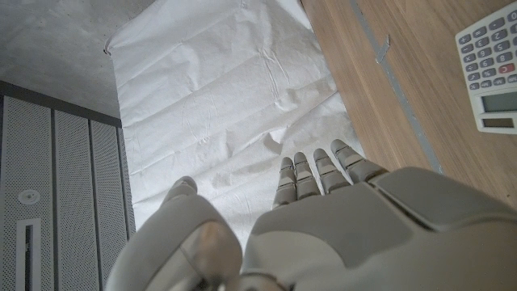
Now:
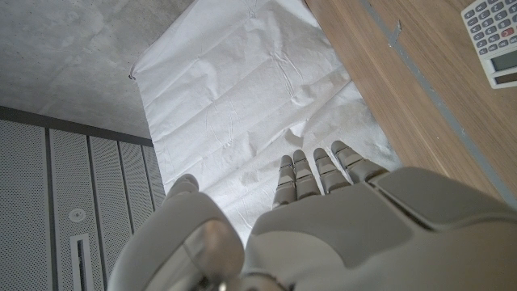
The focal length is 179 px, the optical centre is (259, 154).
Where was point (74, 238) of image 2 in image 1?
[22, 223]
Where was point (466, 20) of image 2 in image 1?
[460, 46]
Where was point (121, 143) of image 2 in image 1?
[93, 122]
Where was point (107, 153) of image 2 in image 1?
[75, 132]
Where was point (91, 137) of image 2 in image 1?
[57, 111]
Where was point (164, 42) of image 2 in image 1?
[146, 19]
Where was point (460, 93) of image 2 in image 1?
[443, 127]
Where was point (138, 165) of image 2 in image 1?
[111, 149]
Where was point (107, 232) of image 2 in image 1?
[65, 218]
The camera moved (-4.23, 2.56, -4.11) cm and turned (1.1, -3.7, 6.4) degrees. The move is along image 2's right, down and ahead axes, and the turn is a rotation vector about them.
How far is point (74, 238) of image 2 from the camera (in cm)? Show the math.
Same point in image 1: (22, 223)
Lens distortion: small, but non-square pixels can throw off triangulation
Depth by eye ~ 100.2 cm
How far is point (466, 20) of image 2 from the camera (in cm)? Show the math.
Same point in image 1: (460, 46)
Lens distortion: small, but non-square pixels can throw off triangulation
Depth by eye ~ 19.0 cm
